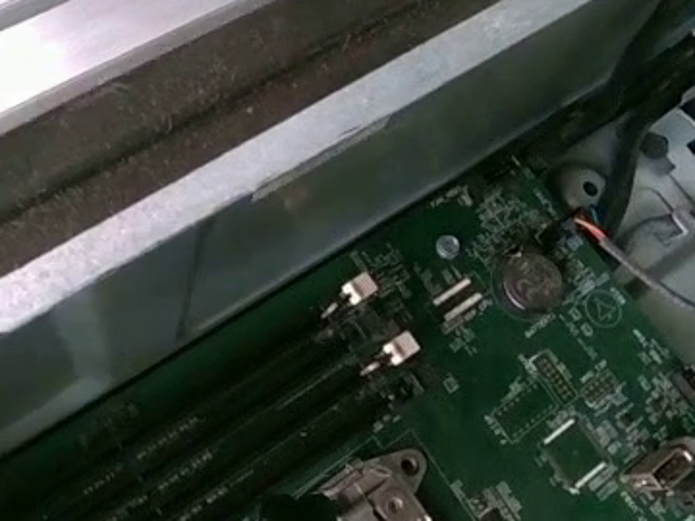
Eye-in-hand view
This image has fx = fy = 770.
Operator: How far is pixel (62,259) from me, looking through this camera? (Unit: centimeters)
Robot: 7.4 cm.
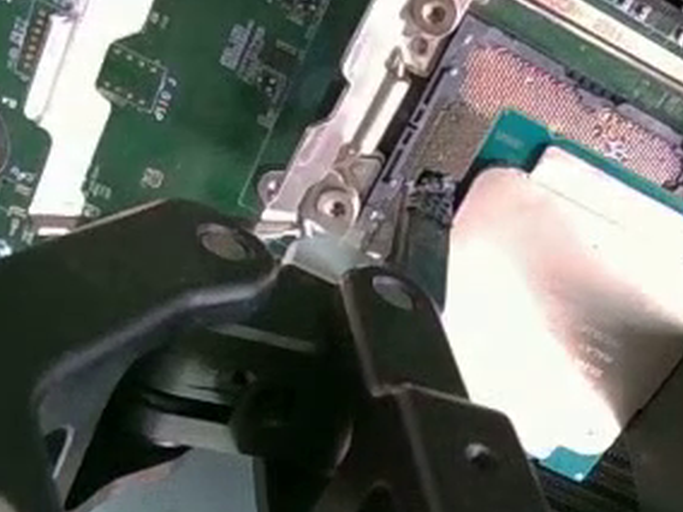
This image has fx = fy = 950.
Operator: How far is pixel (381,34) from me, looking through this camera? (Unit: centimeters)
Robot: 18.7 cm.
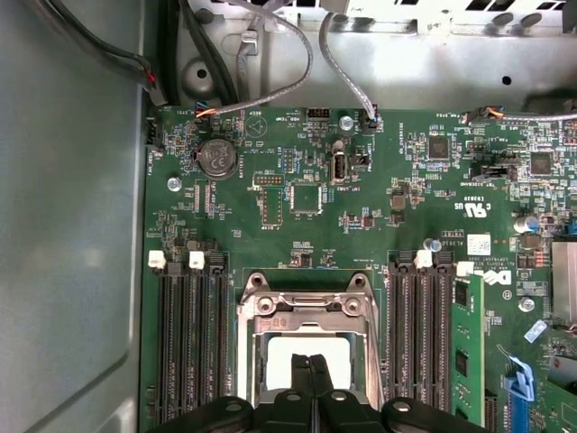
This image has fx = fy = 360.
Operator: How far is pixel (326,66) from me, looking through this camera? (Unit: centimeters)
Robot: 21.5 cm.
